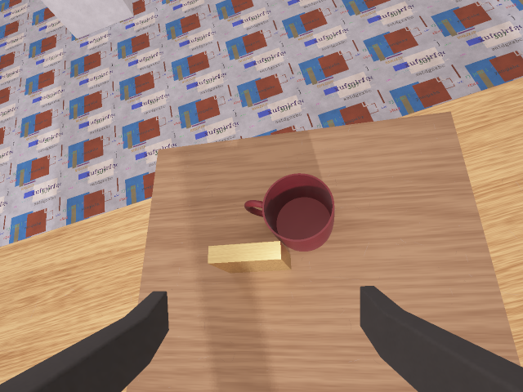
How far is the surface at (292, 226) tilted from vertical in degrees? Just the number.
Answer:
90
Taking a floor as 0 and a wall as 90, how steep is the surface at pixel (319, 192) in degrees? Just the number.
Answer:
88
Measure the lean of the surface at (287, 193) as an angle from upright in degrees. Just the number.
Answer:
3
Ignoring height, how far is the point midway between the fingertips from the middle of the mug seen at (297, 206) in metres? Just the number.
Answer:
0.138
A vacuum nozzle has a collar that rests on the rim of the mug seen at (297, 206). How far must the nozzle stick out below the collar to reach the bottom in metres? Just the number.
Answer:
0.079
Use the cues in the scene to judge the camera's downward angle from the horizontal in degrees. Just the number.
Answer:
65
